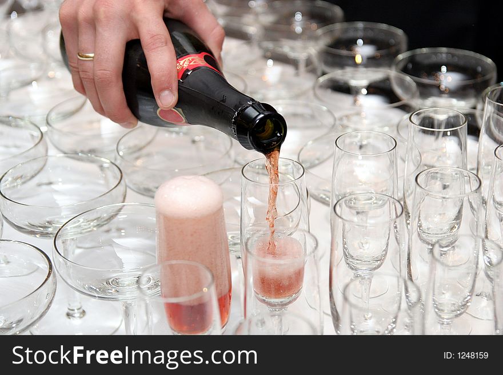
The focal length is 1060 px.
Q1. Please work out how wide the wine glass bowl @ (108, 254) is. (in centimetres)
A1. 9.1cm, roughly.

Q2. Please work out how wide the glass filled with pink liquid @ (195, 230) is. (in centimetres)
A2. 4.9cm, roughly.

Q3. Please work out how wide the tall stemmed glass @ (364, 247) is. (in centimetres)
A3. 5.1cm, roughly.

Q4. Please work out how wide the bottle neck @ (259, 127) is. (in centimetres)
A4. 3.6cm, roughly.

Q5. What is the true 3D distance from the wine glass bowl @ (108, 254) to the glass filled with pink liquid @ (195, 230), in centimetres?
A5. It's about 15.5cm.

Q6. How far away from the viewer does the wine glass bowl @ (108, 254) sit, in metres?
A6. Approximately 0.847m.

